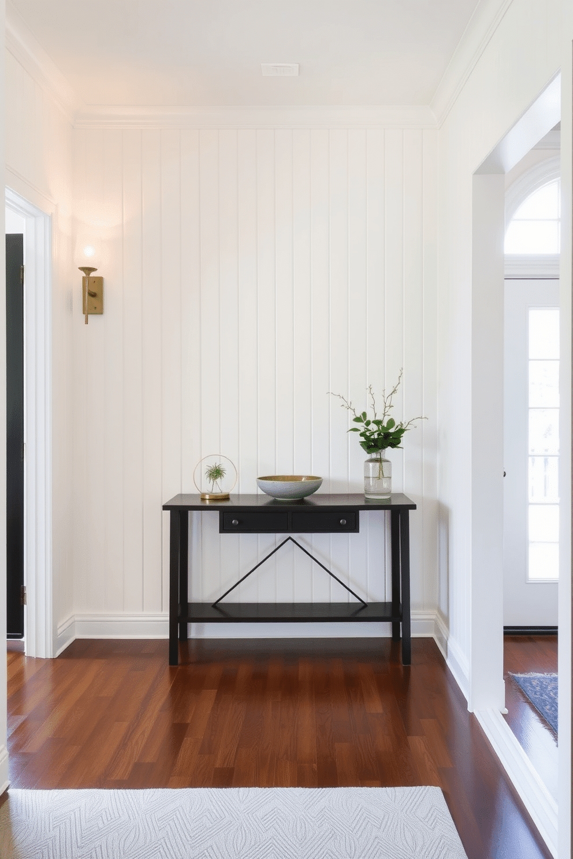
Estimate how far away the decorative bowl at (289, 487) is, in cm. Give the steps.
Edges: (256, 481), (322, 481)
Real span ≈ 33.2 cm
Span in the image = 322 - 256 = 66 px
Focal length ≈ 660 px
Depth = focal length * real span / span in the image = 660 * 33.2 / 66 = 332.0 cm
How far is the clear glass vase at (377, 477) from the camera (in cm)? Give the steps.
Edges: (378, 451), (378, 499)
Real span ≈ 24.7 cm
Span in the image = 499 - 451 = 48 px
Depth = focal length * real span / span in the image = 660 * 24.7 / 48 = 339.6 cm
